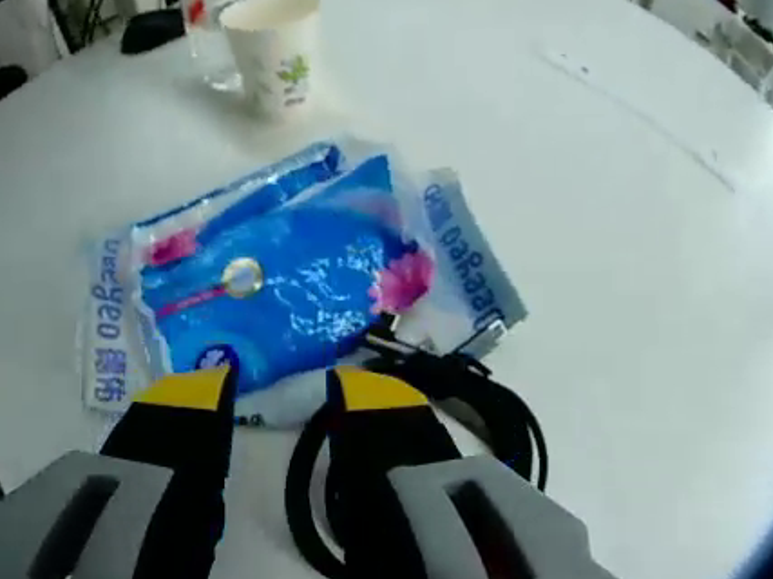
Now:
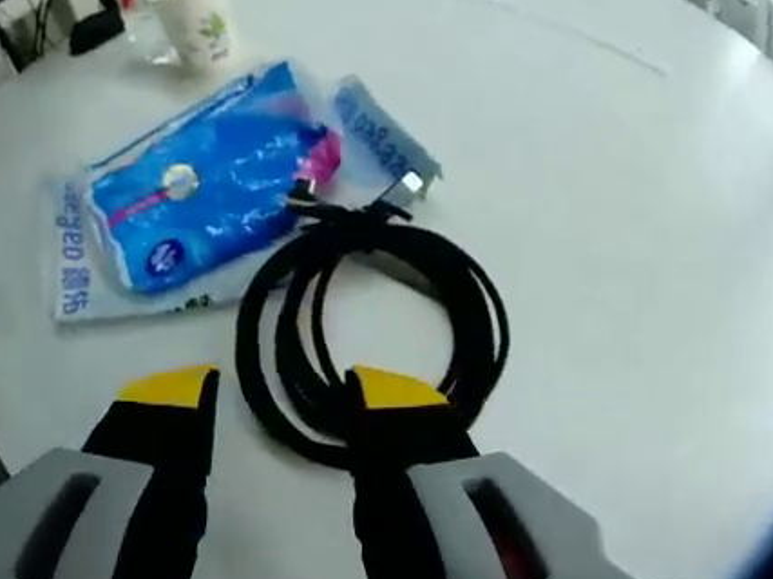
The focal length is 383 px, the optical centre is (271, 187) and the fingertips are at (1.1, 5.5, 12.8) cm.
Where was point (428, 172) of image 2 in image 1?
[513, 318]
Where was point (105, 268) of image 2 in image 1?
[147, 362]
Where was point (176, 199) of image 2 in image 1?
[235, 297]
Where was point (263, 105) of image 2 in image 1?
[349, 200]
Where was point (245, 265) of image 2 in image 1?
[306, 387]
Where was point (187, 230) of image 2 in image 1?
[244, 339]
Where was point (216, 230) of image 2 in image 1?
[277, 345]
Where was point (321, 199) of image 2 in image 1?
[401, 336]
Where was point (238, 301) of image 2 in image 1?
[293, 431]
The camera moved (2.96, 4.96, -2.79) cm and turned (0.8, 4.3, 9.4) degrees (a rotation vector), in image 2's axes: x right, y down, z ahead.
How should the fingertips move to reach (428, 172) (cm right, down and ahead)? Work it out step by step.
Match in image 1: (513, 318)
Lens distortion: too large to triangulate
Depth by eye ~ 17.4 cm
Right of the camera ~ 7.5 cm
Down from the camera ~ -0.7 cm
From the fingertips = (right, down, depth) - fingertips = (7.5, -0.7, 17.4) - (1.1, 5.5, 12.8) = (6.4, -6.2, 4.6) cm
Between the fingers? no
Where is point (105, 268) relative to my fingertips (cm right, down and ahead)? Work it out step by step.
Match in image 1: (147, 362)
Lens distortion: too large to triangulate
Depth by eye ~ 18.5 cm
Right of the camera ~ -8.7 cm
Down from the camera ~ 4.3 cm
From the fingertips = (right, down, depth) - fingertips = (-8.7, 4.3, 18.5) - (1.1, 5.5, 12.8) = (-9.8, -1.2, 5.7) cm
Between the fingers? no
